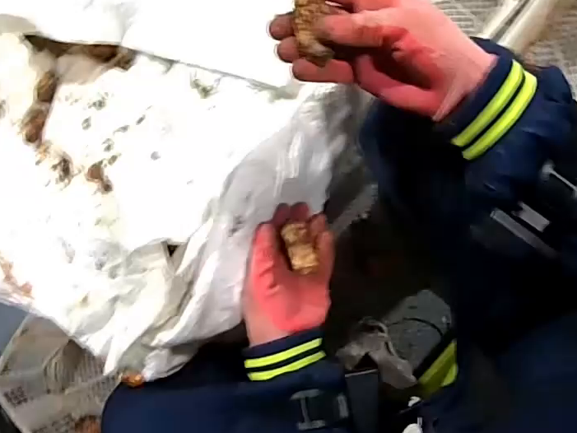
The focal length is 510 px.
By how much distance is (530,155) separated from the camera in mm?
302

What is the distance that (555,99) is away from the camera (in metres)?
0.291

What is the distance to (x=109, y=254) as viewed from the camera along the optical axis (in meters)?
0.512

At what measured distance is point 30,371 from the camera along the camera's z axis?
3.124 ft

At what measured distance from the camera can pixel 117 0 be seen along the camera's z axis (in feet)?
1.799

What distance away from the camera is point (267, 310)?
1.461ft

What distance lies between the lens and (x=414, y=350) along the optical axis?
2.811 ft

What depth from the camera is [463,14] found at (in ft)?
2.847
